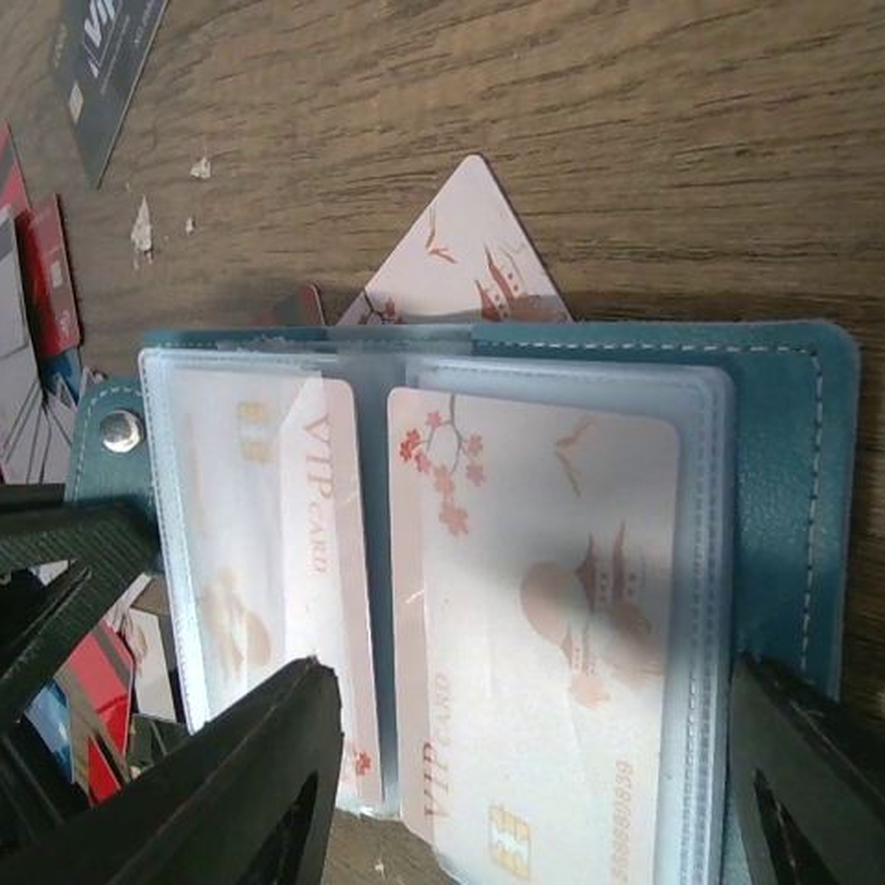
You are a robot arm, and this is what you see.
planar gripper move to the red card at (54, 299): Left by 18.0 centimeters and up by 0.7 centimeters.
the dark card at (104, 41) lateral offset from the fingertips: Left by 12.7 centimeters.
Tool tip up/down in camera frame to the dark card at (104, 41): Up.
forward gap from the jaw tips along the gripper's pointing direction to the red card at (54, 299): 19.0 centimeters.
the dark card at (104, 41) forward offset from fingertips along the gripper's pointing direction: 16.6 centimeters.
